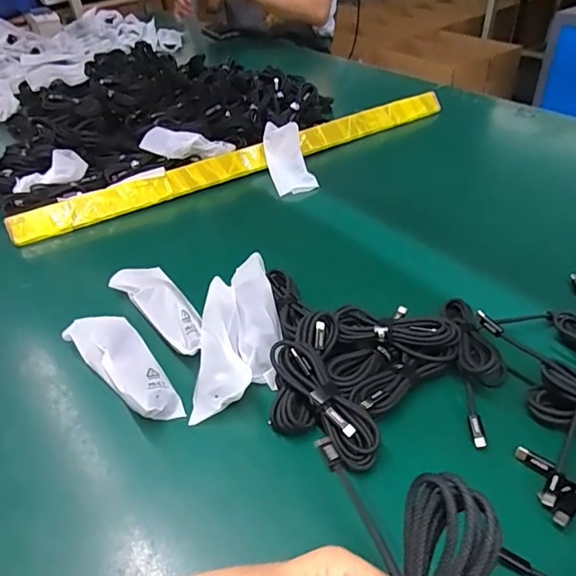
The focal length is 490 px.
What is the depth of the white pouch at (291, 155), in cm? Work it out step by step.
Endpoints: (269, 121), (295, 194)
Real size ≈ 11.8 cm
Apparent size = √((295 − 269)² + (194 − 121)²) = 77 px
Depth = focal length × real size ÷ apparent size = 490 × 11.8 ÷ 77 = 75.1 cm
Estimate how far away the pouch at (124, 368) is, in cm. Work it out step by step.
Endpoints: (84, 317), (178, 417)
Real size ≈ 12.6 cm
Apparent size = √((178 − 84)² + (417 − 317)²) = 137 px
Depth = focal length × real size ÷ apparent size = 490 × 12.6 ÷ 137 = 45.1 cm
